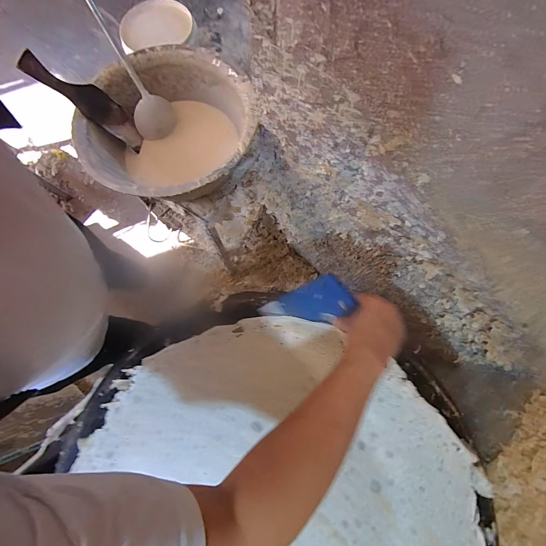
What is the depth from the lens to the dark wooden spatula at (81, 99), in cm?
69.4
